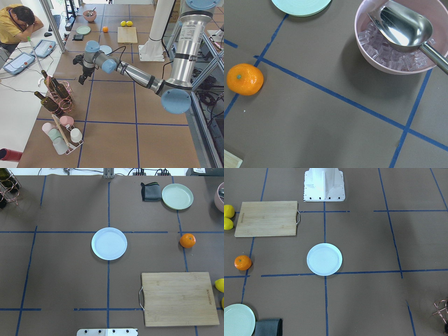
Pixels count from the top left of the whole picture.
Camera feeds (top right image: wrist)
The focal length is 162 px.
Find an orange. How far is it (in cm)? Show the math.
Location: (244, 79)
Opposite edges: (237, 93), (252, 65)
Size in pixels = √((252 - 237)² + (93 - 65)²) = 32 px
Physical size ≈ 7.1 cm
Distance from the camera = focal length · physical size / size in pixels = 162 · 7.1 / 32 = 35.9 cm
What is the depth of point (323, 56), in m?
0.416
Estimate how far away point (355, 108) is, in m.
0.387
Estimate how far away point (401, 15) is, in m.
0.336
